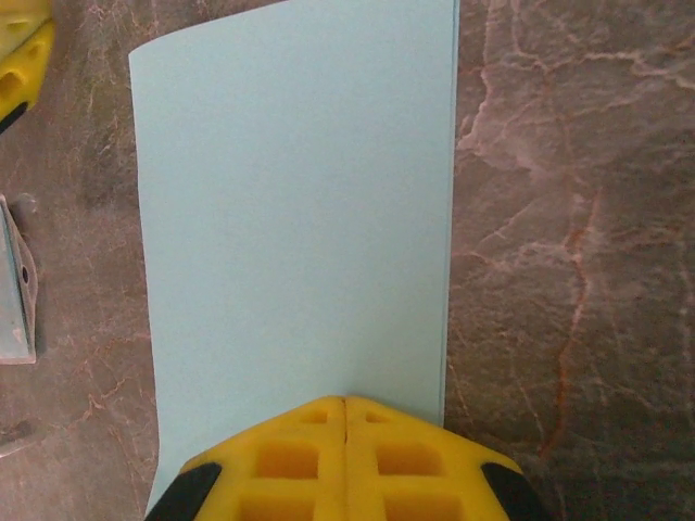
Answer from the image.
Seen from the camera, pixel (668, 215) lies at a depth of 64 mm.
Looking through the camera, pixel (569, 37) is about 68 mm away.
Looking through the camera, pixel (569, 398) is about 74 mm away.
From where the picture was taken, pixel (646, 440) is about 68 mm away.
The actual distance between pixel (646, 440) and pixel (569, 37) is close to 67 mm.
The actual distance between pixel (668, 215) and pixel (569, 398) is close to 34 mm.
